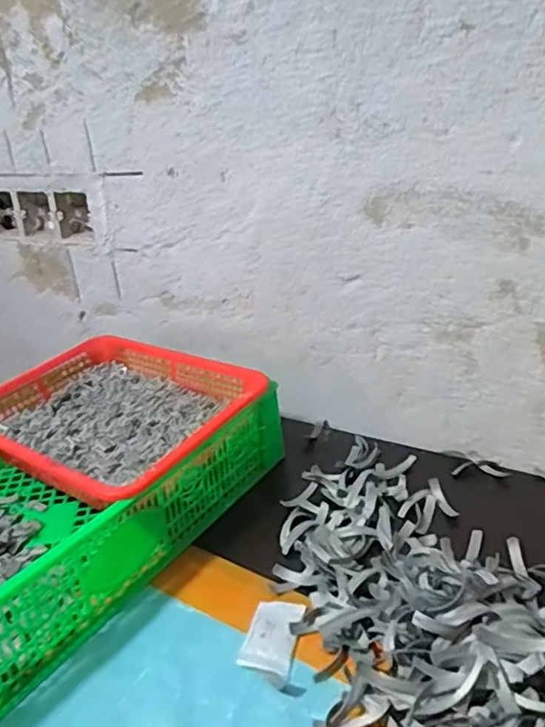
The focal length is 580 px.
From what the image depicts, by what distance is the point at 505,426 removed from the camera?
2.078 ft

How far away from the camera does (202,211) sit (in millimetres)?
724

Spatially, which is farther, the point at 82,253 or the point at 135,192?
the point at 82,253

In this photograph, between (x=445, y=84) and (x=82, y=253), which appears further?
(x=82, y=253)

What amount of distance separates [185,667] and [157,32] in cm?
64.4

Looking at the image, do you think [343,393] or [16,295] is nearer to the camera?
[343,393]

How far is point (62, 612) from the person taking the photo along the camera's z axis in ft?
1.587

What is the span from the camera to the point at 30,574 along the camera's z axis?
43.2 cm

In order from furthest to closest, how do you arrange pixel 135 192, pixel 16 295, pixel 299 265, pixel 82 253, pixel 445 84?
pixel 16 295 → pixel 82 253 → pixel 135 192 → pixel 299 265 → pixel 445 84

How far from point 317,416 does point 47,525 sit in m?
0.341

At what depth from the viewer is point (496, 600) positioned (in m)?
0.466

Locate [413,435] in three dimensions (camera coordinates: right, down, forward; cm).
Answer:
(16.7, 8.5, 69.7)

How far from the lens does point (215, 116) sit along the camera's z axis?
0.658m

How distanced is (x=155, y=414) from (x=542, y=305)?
432 mm

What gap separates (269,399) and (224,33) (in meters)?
0.401

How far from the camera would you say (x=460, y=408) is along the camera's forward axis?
0.653 m

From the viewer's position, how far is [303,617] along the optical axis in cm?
48.7

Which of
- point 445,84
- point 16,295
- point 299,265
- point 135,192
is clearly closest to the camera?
point 445,84

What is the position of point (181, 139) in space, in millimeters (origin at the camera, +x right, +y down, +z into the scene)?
(-112, -274, 696)

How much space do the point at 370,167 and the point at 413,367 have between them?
226 mm

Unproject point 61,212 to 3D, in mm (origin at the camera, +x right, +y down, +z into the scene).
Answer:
(-322, -230, 877)

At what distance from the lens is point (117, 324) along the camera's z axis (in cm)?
90.6

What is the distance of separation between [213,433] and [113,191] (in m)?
0.407
